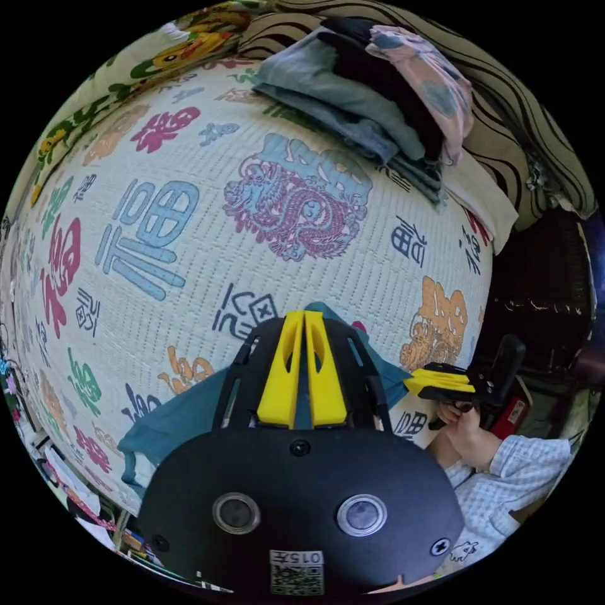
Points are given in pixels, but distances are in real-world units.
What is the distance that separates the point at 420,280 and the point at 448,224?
0.618 feet

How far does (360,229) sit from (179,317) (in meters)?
0.276

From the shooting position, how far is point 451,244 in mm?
296

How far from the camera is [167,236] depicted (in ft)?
0.587

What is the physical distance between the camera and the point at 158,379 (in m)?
0.182

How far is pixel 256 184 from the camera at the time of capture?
20.3 cm

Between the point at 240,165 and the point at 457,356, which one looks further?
the point at 457,356

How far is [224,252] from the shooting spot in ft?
0.650

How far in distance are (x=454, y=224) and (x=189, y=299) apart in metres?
0.544

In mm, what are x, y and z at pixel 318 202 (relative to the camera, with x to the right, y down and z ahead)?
(16, -148, 223)

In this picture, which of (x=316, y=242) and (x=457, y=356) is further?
(x=457, y=356)

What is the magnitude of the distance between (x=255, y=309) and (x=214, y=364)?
8.9cm

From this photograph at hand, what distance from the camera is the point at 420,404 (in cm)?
28.7

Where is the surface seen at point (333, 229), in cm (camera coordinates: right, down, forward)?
(3.7, -10.8, 22.9)

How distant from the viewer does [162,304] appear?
0.182 metres

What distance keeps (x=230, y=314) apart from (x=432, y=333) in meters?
0.334

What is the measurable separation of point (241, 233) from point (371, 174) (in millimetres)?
245

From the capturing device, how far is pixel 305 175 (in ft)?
0.714

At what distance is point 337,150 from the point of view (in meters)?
0.229

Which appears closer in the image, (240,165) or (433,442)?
(240,165)

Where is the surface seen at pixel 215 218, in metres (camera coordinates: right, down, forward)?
(-0.118, -0.114, 0.193)
